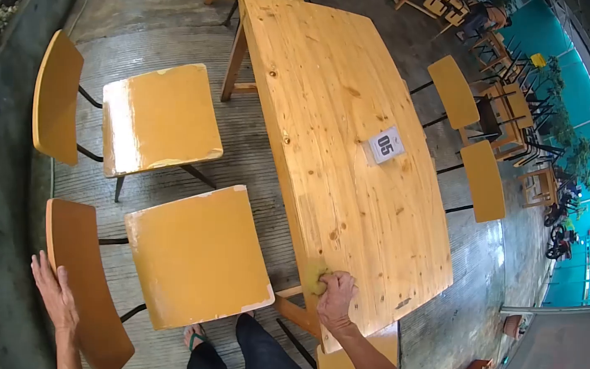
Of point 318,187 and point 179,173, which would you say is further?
point 179,173

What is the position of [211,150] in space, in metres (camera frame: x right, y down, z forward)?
(-0.287, -0.122, 0.853)

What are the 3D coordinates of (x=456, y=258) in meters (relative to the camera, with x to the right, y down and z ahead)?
(1.497, 0.629, 1.928)

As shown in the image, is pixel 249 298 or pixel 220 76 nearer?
pixel 249 298

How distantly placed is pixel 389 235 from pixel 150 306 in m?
0.777

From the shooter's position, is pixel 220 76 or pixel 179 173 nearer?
pixel 179 173

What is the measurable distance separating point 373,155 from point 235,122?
3.150ft

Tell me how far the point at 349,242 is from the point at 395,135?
1.030 feet

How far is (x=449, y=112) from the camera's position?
118.3cm

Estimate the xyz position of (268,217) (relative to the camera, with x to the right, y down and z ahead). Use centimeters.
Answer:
(-14.2, 17.7, 135.9)

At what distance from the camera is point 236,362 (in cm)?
107.4

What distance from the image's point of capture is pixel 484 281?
2.159m

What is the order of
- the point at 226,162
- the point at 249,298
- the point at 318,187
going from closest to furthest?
the point at 318,187 → the point at 249,298 → the point at 226,162

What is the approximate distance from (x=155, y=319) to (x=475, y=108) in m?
1.689

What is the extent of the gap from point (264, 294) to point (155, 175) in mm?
830

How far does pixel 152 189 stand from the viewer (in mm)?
1136

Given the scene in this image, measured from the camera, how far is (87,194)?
38.60 inches

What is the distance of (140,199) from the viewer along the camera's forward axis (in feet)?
3.606

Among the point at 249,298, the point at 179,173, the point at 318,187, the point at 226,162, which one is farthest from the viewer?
the point at 226,162

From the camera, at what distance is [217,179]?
1255 mm

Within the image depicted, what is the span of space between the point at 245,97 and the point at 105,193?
970 millimetres

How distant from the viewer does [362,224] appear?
67.2cm

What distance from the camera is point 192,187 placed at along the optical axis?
46.40 inches
